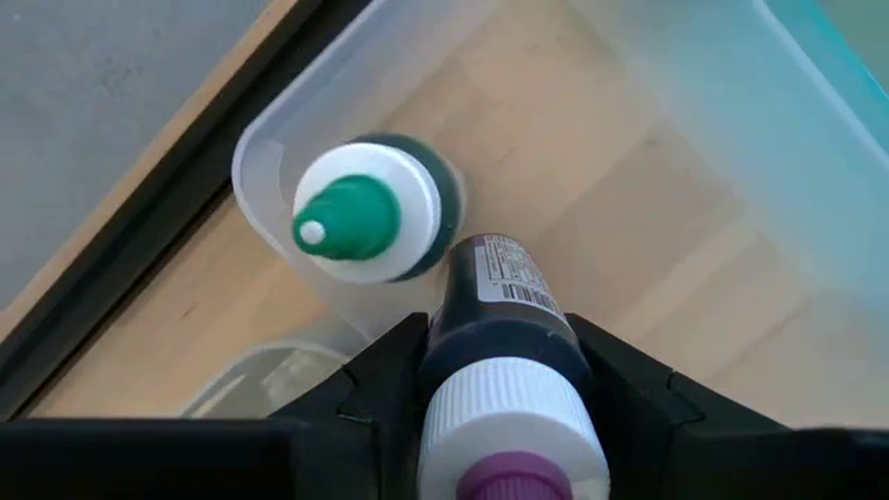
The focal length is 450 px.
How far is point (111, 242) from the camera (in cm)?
17.1
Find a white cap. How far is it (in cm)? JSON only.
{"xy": [507, 404], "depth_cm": 5.9}
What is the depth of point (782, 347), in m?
0.179
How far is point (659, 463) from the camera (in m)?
0.061
